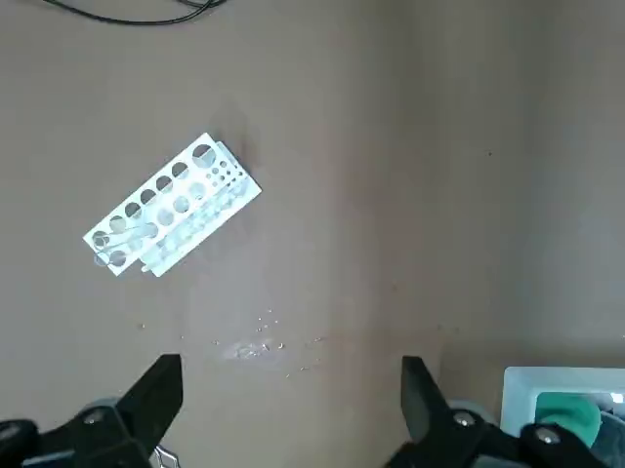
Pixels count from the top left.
Operator: how far till the fingertips are even with the white perforated rack at column 198, row 190
Give it in millimetres. Just the number.
Robot: 355
Operator: gripper cam: up or down to line up with the white perforated rack at column 198, row 190?
Robot: up
Operator: How far left or right should I steer the arm to line up with the white perforated rack at column 198, row 190? Give it in millimetres.
Robot: 151 left
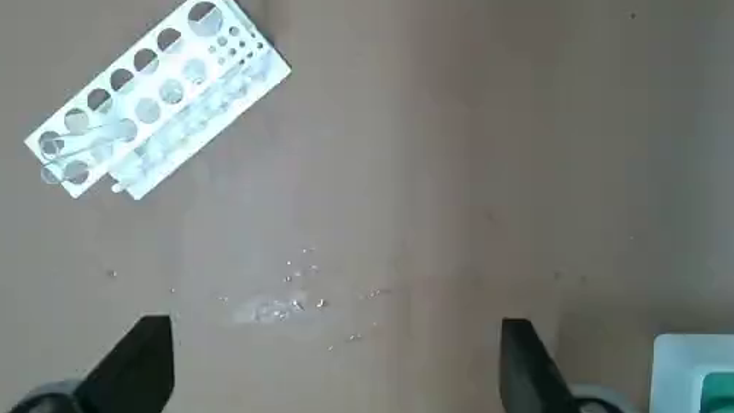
Operator: how far till the fingertips are even with the white perforated rack at column 203, row 63
Give it in millimetres. Just the number.
Robot: 355
Operator: gripper cam: up or down to line up with the white perforated rack at column 203, row 63?
Robot: up
Operator: How far left or right should I steer the arm to line up with the white perforated rack at column 203, row 63? Give it in millimetres.
Robot: 145 left
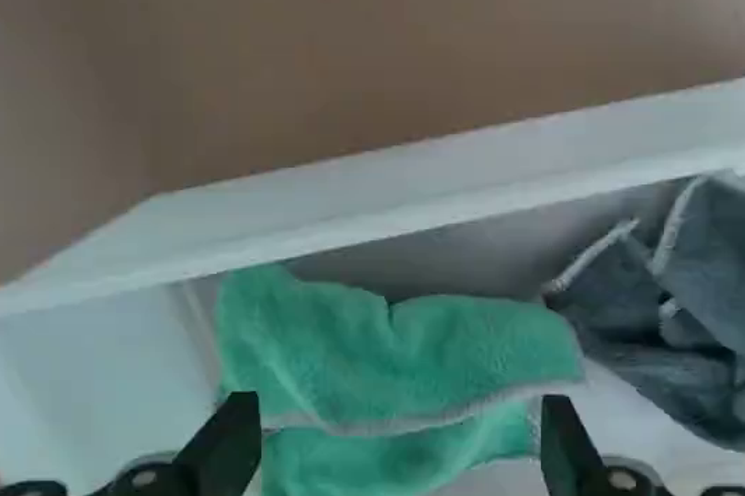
Operator: how far till the fingertips are even with the green cloth at column 390, row 398
Give it in millimetres. Just the number.
Robot: 38
Operator: How far left or right should I steer the arm to line up with the green cloth at column 390, row 398? Give it in millimetres.
Robot: 7 left
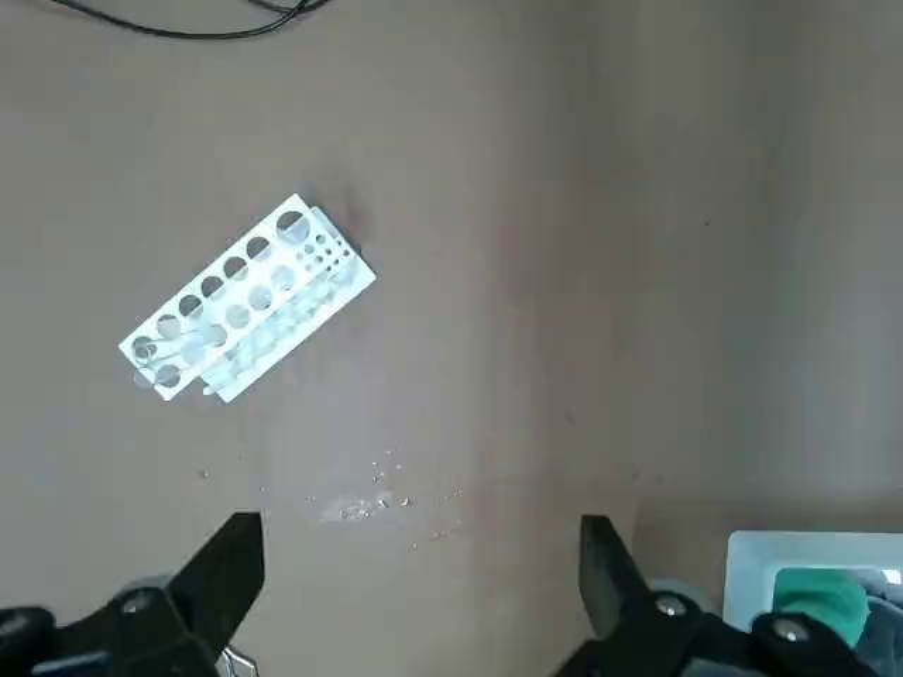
Operator: how far till the fingertips are even with the white perforated rack at column 271, row 289
Give it in millimetres. Just the number.
Robot: 355
Operator: How far left or right should I steer the arm to line up with the white perforated rack at column 271, row 289? Give it in millimetres.
Robot: 166 left
